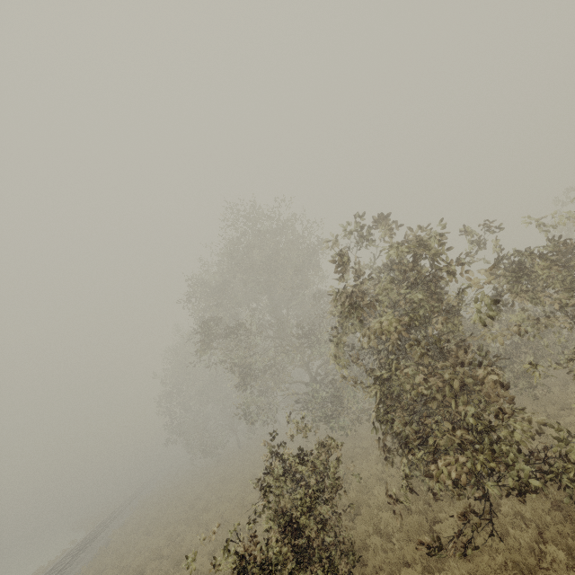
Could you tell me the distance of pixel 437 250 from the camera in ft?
18.8

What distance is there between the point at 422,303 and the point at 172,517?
2309 cm

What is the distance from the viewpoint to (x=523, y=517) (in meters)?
6.50

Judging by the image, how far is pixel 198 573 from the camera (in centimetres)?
1102

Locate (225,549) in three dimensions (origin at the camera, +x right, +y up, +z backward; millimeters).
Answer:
(-870, -3701, -4062)

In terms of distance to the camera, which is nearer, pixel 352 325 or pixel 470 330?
pixel 352 325

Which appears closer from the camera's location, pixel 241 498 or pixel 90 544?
pixel 241 498

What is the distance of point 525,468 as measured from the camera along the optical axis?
15.5 ft

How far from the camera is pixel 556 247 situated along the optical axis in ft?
20.5

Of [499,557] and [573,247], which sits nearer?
[499,557]

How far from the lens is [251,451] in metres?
28.8

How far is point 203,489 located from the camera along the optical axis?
24.7 meters

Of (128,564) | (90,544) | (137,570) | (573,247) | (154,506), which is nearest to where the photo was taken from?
(573,247)

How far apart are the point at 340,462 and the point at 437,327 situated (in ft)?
13.9

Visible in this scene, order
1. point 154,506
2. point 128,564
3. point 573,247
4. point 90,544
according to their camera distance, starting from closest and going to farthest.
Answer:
point 573,247
point 128,564
point 90,544
point 154,506

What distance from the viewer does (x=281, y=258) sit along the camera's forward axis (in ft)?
61.4

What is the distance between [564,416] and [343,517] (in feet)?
26.5

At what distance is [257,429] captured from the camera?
32.0m

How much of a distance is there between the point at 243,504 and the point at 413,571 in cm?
1277
